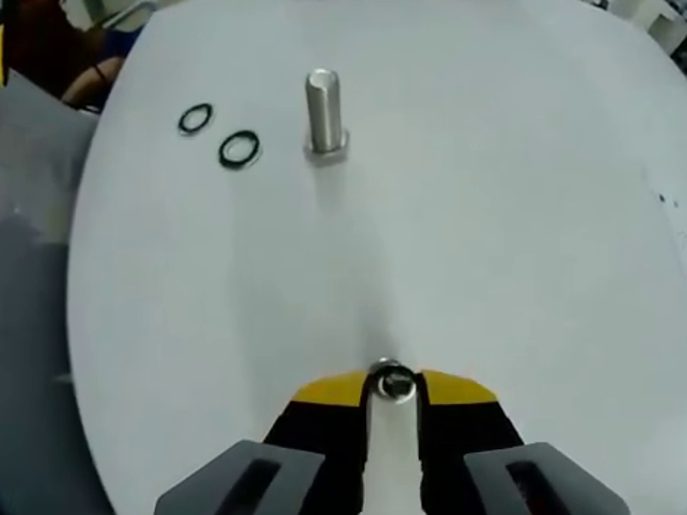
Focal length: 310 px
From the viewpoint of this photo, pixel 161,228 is 20cm away.
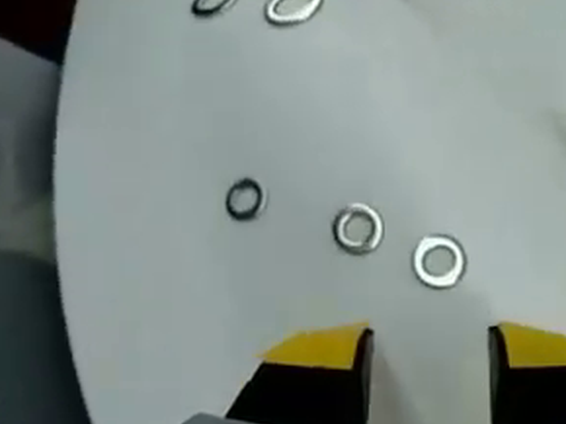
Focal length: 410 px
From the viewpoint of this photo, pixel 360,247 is 15cm away.
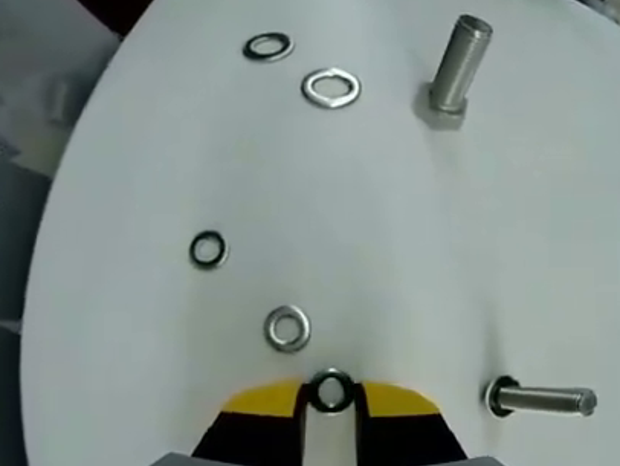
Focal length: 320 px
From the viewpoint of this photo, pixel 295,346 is 13cm away.
